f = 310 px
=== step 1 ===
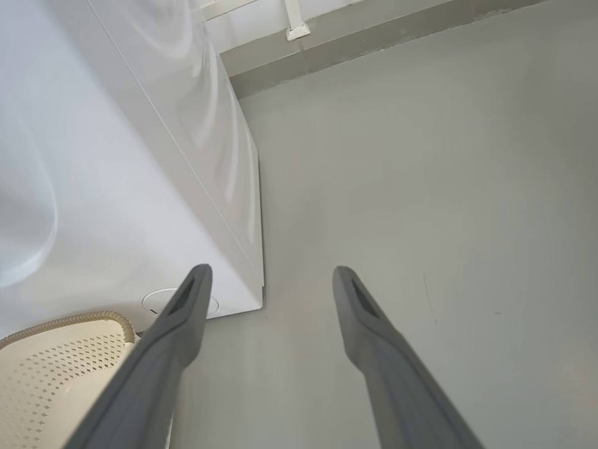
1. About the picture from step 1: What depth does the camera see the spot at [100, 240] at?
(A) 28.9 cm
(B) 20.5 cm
(A) 28.9 cm
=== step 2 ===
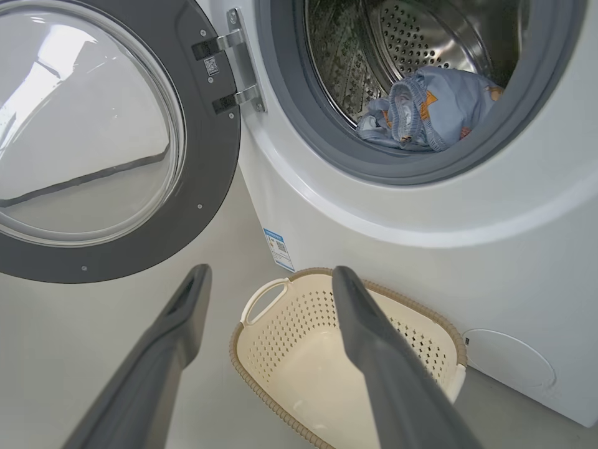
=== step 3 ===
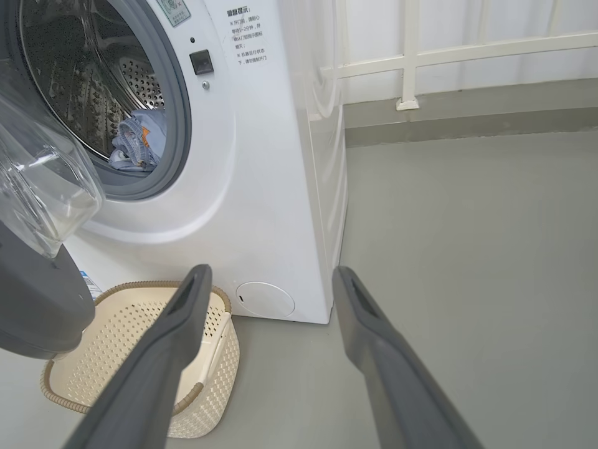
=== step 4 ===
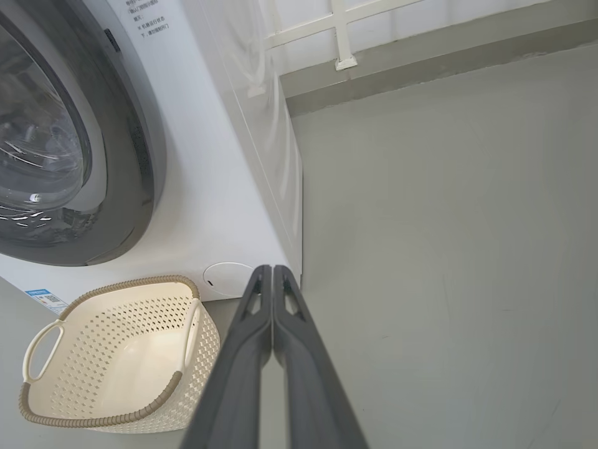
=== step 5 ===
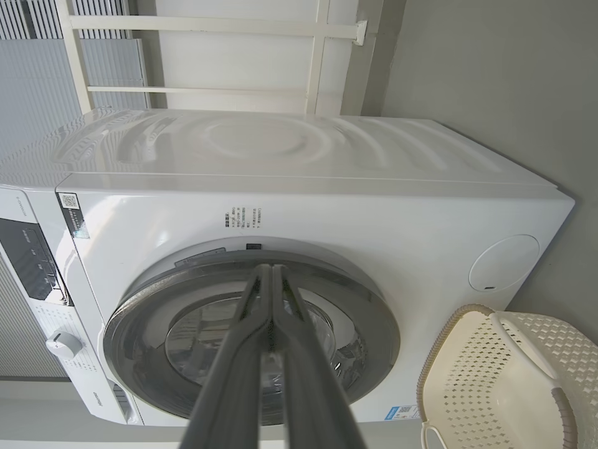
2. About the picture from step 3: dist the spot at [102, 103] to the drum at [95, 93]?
2.1 cm
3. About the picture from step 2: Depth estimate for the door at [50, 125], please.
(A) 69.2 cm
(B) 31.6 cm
(B) 31.6 cm
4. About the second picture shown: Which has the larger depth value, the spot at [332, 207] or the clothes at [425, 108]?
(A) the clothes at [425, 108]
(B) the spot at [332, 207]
(B) the spot at [332, 207]
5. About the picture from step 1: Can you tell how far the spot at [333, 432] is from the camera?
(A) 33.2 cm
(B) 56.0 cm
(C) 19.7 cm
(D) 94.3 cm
(A) 33.2 cm
